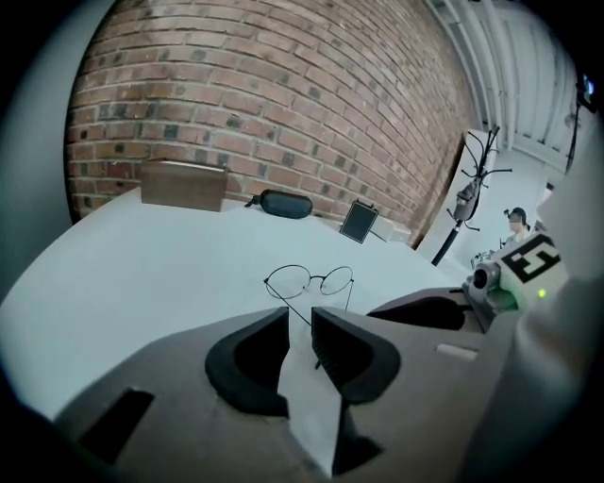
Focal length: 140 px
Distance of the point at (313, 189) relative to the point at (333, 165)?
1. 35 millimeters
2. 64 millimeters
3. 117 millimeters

3. 117 millimeters

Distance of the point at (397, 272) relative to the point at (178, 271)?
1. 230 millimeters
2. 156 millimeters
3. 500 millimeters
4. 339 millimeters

3. 500 millimeters

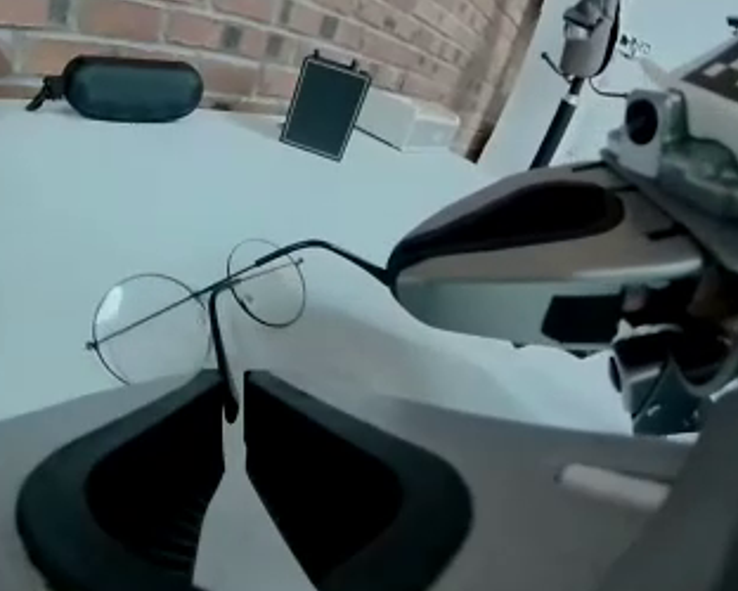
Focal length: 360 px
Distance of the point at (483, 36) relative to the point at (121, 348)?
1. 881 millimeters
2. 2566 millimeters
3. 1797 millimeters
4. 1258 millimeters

4. 1258 millimeters

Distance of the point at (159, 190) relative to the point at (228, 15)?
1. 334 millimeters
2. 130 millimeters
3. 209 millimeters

1. 334 millimeters

